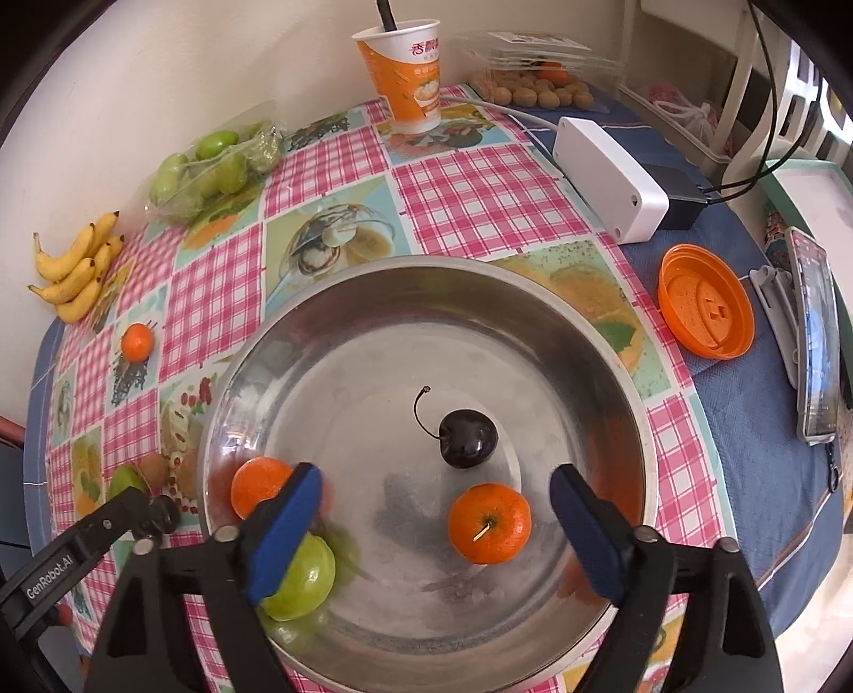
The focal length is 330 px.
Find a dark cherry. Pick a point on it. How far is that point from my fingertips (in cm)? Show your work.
Where the fingertips would meet: pixel (435, 465), depth ≈ 12.9 cm
Dark cherry: pixel (466, 436), depth ≈ 14.2 cm
Ahead = object depth - fingertip depth = 14.2 - 12.9 = 1.3 cm
Right of the fingertips ≈ 1.4 cm
Down from the fingertips ≈ -0.9 cm
Straight-line distance = sqrt(ahead^2 + right^2 + down^2) = sqrt(1.3^2 + 1.4^2 + (-0.9)^2) = 2.1 cm
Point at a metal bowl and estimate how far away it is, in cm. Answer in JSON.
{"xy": [327, 381], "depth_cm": 18.4}
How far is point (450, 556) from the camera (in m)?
0.146
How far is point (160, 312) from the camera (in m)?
0.237
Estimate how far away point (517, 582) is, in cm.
13.6
